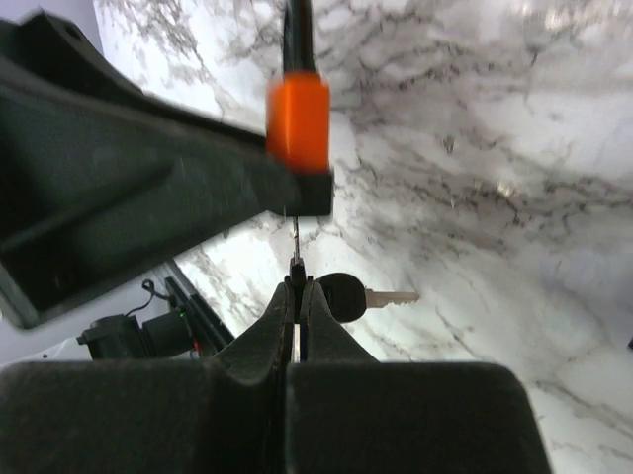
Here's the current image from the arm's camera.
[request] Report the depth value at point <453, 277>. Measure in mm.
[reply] It's roughly 171 mm from the lens.
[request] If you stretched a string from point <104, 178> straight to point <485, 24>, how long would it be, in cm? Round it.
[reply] Best guess: 13 cm.
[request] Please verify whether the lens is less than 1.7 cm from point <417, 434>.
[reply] no
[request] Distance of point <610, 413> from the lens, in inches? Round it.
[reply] Looks like 5 in.
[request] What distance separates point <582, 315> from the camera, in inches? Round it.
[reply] The depth is 5 in.
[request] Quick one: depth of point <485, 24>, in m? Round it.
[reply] Looks like 0.13 m.
